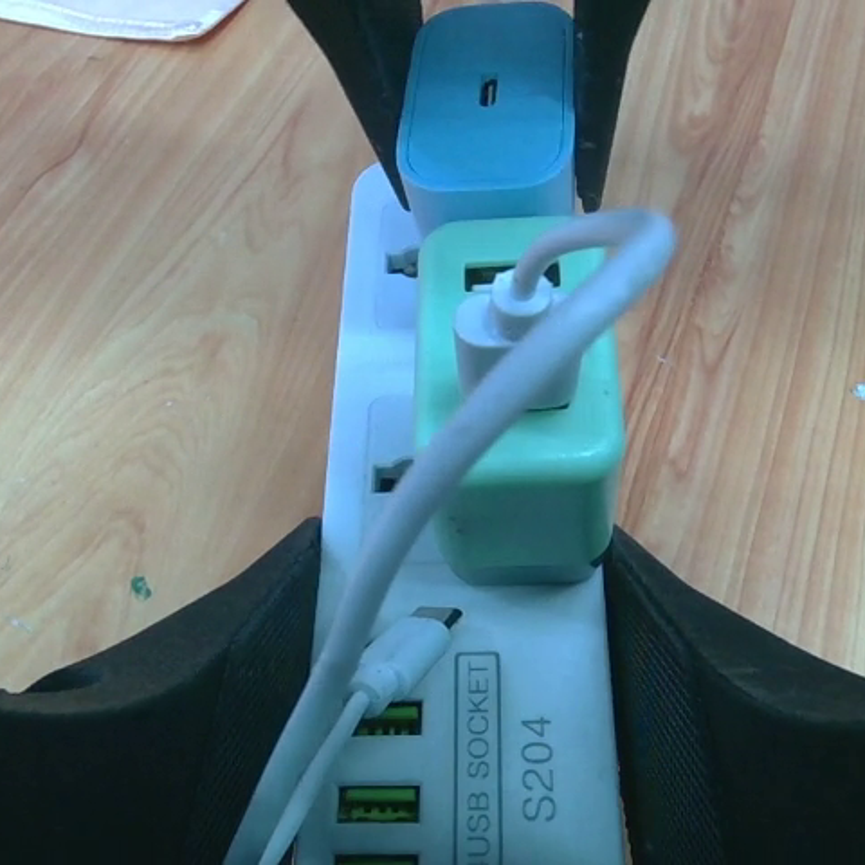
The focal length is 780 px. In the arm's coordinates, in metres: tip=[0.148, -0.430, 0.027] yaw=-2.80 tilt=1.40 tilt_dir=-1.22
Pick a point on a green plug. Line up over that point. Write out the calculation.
Green plug: at (525, 518)
Where the gripper would land: (469, 537)
Error right in the picture ≈ 0.012 m
Error up in the picture ≈ -0.018 m (measured parallel to the ground, though from here the point appears above the landing spot)
Picture right, in the arm's axes = (cos(yaw), sin(yaw)) = (cos(-2.80), sin(-2.80)) = (-0.942, -0.335)
Picture up, in the arm's axes = (-sin(yaw), cos(yaw)) = (0.335, -0.942)
Move = error right · picture right + error up · picture up = 0.012 · (-0.942, -0.335) + (-0.018) · (0.335, -0.942) = (-0.017, 0.013) m
Target = tip + move = (0.148, -0.430) + (-0.017, 0.013) = (0.131, -0.417) m
Distance to move = √((-0.017)² + 0.013²) = 0.021 m
Lined up already (within 0.02 m)? 0.021 ≥ 0.02, so no
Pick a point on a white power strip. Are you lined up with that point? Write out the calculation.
White power strip: at (509, 761)
Where the gripper would land: (469, 537)
Error right in the picture ≈ 0.007 m
Error up in the picture ≈ -0.042 m
Picture right, in the arm's axes = (cos(yaw), sin(yaw)) = (cos(-2.80), sin(-2.80)) = (-0.942, -0.335)
Picture up, in the arm's axes = (-sin(yaw), cos(yaw)) = (0.335, -0.942)
Move = error right · picture right + error up · picture up = 0.007 · (-0.942, -0.335) + (-0.042) · (0.335, -0.942) = (-0.021, 0.037) m
Target = tip + move = (0.148, -0.430) + (-0.021, 0.037) = (0.127, -0.393) m
Distance to move = √((-0.021)² + 0.037²) = 0.043 m
Lined up (within 0.02 m)? 0.043 ≥ 0.02, so no
